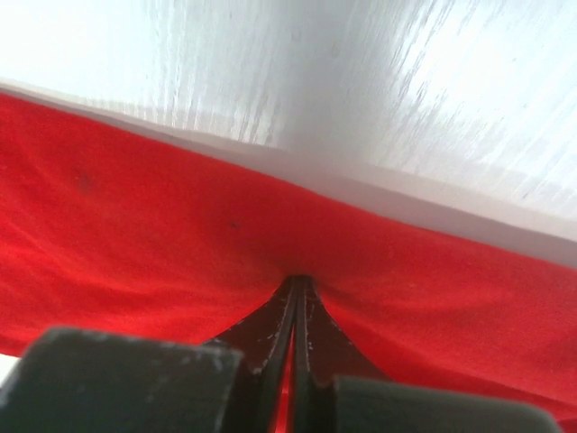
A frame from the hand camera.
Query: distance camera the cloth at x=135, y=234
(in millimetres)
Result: Looks like 163 millimetres.
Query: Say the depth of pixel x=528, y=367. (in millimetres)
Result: Approximately 165 millimetres.
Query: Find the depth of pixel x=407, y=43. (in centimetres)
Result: 10.0 centimetres from the camera.
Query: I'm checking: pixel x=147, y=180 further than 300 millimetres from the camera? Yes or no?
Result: no
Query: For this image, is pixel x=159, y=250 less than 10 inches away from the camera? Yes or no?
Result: yes
